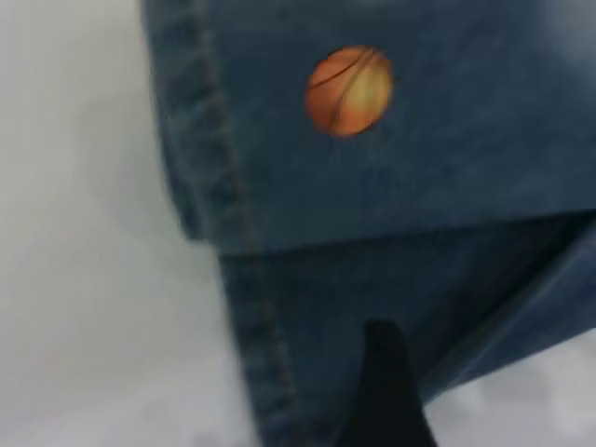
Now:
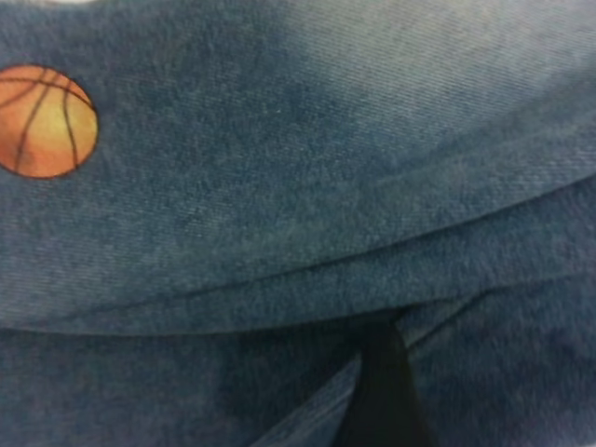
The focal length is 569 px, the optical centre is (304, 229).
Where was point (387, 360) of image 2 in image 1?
on the gripper
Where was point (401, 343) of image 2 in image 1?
on the gripper
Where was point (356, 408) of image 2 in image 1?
on the gripper
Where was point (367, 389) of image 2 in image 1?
on the gripper
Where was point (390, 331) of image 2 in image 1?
on the gripper
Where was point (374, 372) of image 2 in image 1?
on the gripper
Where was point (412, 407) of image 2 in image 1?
on the gripper
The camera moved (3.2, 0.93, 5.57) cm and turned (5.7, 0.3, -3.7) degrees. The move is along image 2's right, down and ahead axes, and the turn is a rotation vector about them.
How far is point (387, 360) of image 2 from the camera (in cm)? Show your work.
Match in image 1: it moves with the camera, so can't triangulate
Depth by eye ~ 10.5 cm
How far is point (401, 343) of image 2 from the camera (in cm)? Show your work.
Match in image 1: it moves with the camera, so can't triangulate
Depth by eye ~ 11.3 cm
